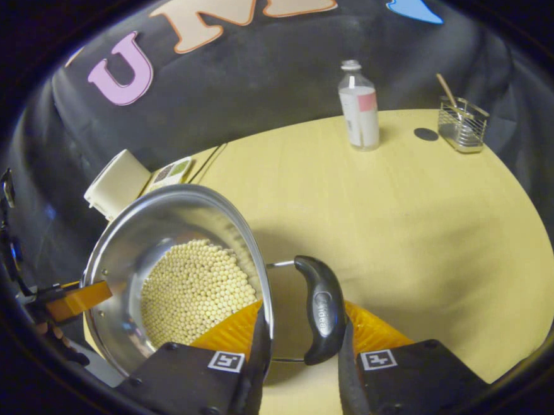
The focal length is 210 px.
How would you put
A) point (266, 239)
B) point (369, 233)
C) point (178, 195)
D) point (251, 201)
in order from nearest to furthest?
point (178, 195)
point (369, 233)
point (266, 239)
point (251, 201)

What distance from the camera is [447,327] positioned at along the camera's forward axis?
4.90 inches

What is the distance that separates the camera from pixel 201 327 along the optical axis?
17.1cm

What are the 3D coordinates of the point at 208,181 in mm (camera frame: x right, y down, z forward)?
(-166, -73, 472)

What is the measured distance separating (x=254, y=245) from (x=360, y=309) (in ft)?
0.28

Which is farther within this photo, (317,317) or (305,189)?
(305,189)

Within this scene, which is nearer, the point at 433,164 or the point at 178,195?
the point at 178,195

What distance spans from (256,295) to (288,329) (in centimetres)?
7.5

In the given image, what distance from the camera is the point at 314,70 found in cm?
36.2

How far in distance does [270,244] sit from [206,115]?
1.469 ft

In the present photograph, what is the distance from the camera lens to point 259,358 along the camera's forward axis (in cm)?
6.7

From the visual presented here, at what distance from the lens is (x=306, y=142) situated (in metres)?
0.43

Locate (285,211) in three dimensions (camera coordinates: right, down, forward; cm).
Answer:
(1.3, 0.8, 32.2)

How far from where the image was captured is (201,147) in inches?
23.24

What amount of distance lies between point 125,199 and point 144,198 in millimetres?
469

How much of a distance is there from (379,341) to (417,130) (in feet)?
1.50

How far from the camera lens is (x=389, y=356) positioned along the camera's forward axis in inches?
2.00

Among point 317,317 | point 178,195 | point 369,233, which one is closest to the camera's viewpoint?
point 317,317

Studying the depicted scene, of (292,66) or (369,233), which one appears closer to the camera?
(369,233)

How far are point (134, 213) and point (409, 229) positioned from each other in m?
0.35

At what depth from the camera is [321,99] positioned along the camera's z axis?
0.43 metres

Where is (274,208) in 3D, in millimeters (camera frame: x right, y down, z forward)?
(-4, 1, 336)

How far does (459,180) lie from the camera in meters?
0.23
